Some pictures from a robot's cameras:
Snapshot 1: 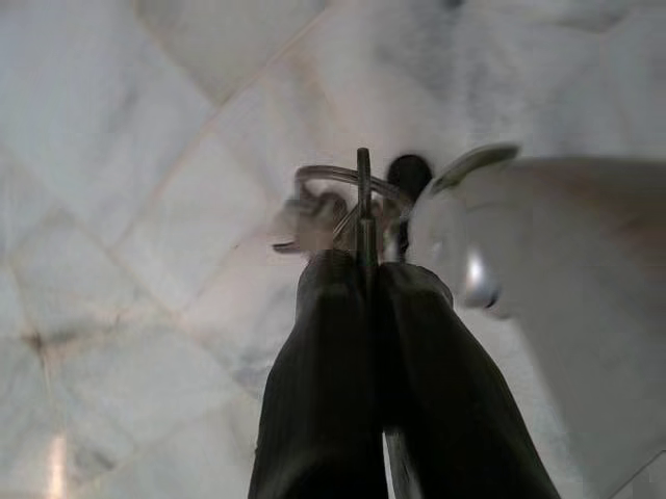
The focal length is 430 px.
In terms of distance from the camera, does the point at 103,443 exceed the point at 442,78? Yep
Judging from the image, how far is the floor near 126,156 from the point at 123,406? About 41.9 cm, straight-line.
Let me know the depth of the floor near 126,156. The floor near 126,156 sits about 61.6 cm away.
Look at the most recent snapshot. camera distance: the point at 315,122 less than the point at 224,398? Yep
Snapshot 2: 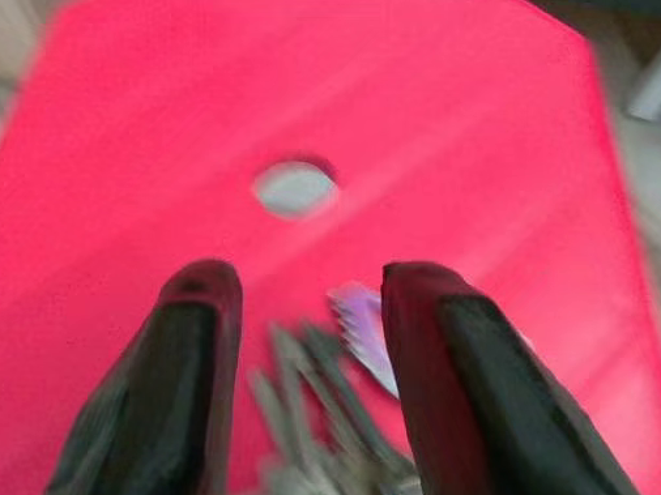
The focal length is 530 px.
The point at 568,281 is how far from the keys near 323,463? Close to 10.5 cm.
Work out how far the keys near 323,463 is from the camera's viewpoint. Around 14.0 cm.
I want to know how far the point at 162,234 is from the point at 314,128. About 7.5 cm.
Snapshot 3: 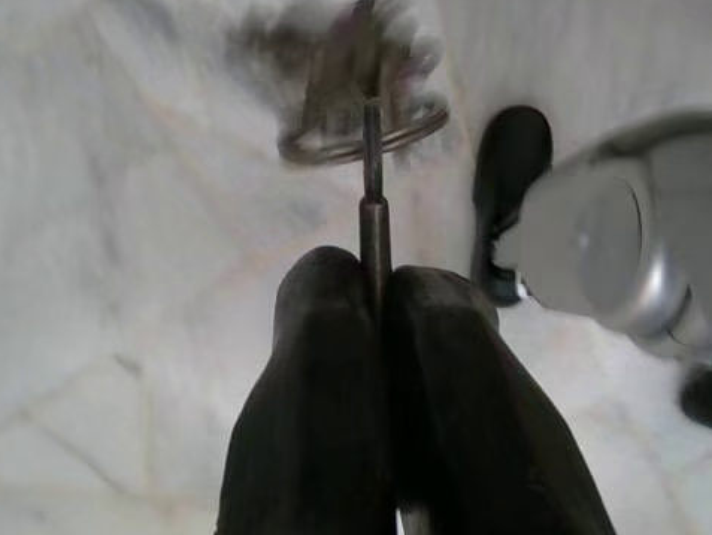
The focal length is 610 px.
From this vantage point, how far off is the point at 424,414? It's about 6.5 cm away.
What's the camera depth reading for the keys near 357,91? Close to 12.0 cm.
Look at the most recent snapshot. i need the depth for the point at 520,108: Estimated at 58.0 cm.
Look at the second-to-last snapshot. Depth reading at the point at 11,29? The depth is 59.6 cm.
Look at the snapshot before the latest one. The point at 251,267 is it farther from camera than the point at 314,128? Nope
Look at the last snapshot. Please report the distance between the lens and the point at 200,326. About 65.7 cm from the camera.
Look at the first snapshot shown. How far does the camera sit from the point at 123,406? Roughly 71.5 cm.
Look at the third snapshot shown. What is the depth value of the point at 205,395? I'd estimate 67.0 cm.
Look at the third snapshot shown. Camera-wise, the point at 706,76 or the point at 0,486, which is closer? The point at 706,76 is nearer the lens.
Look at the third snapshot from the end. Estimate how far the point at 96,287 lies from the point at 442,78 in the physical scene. approx 60.7 cm
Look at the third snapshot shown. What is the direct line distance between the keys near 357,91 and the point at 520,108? Roughly 49.9 cm in a straight line.
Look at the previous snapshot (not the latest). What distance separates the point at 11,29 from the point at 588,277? 68.4 cm or so.
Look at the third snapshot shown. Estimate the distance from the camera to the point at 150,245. 64.5 cm.
